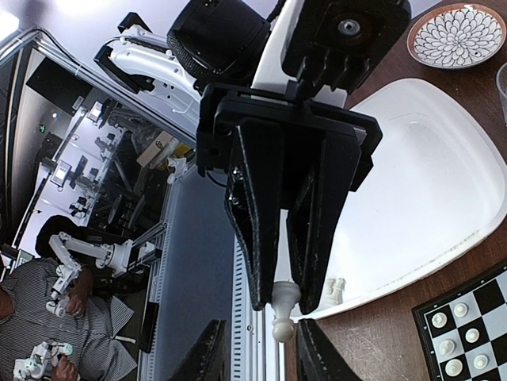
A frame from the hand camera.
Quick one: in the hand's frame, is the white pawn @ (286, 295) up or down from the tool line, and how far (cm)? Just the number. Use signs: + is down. -0.7
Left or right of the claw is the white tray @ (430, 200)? right
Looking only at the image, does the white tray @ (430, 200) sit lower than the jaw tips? no
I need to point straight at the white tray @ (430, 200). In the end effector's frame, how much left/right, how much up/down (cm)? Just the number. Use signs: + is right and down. +23.8, +5.7
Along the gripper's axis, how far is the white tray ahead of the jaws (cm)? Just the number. 22.6
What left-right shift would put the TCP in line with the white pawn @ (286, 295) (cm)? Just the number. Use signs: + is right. +1.0
